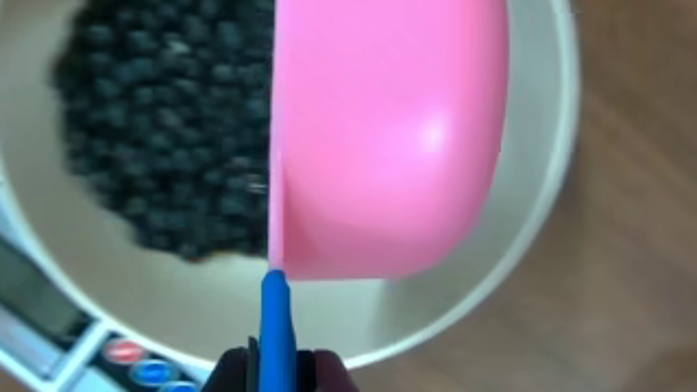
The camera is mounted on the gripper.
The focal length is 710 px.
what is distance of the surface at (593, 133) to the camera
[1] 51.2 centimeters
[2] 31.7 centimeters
2
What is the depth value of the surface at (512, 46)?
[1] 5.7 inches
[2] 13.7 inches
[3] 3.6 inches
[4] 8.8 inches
4
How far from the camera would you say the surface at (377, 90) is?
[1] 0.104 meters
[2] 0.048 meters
1
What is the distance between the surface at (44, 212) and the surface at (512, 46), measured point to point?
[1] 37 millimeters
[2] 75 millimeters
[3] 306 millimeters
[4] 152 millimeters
4
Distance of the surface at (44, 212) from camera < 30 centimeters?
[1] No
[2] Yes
2
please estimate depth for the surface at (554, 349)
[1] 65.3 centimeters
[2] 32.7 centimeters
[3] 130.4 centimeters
2
